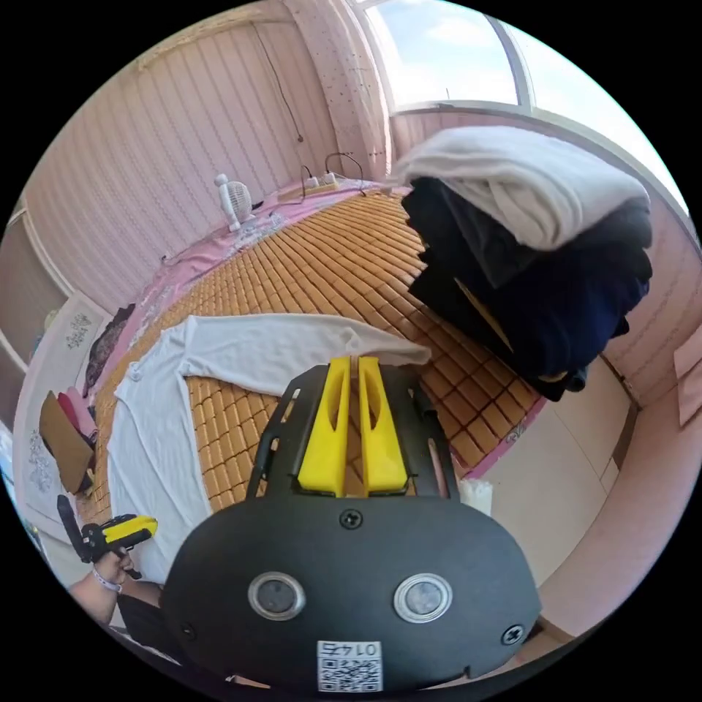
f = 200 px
Out of the spot at pixel column 353, row 187 and the spot at pixel column 374, row 266, which is closer in?
Answer:
spot at pixel column 374, row 266
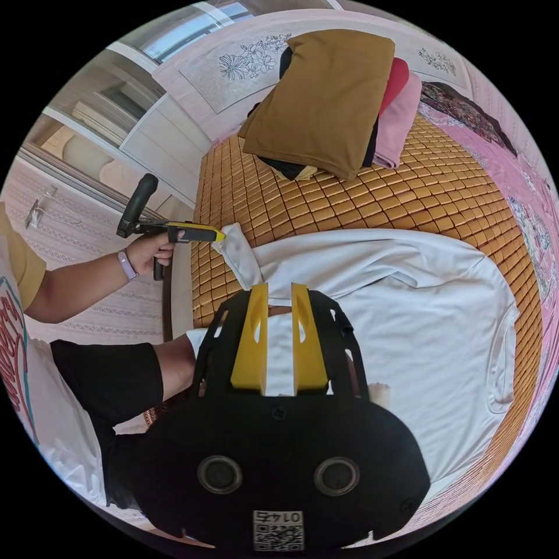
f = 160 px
Out of the spot at pixel column 181, row 188 and the spot at pixel column 312, row 164, which is closer in?
Answer:
spot at pixel column 312, row 164
